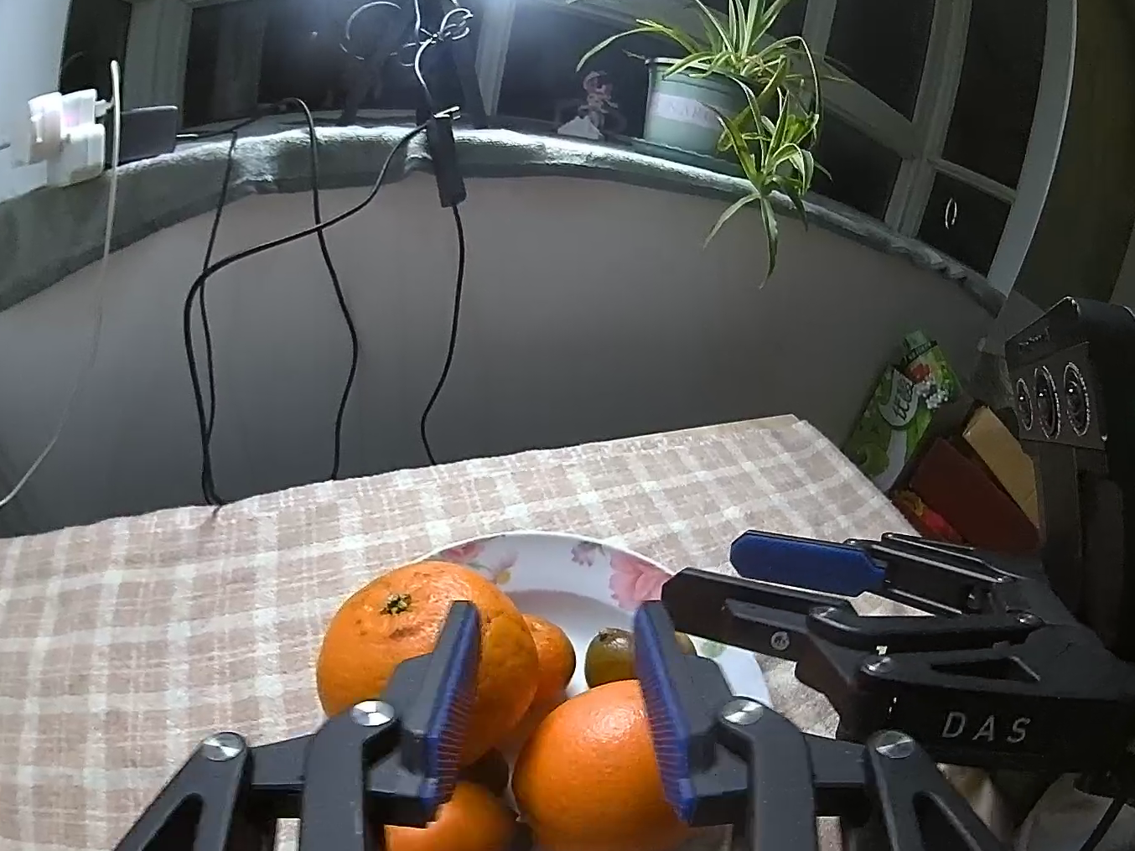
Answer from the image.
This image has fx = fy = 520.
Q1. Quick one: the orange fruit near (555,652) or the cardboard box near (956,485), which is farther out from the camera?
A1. the cardboard box

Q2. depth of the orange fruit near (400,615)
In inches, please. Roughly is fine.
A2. ~6 inches

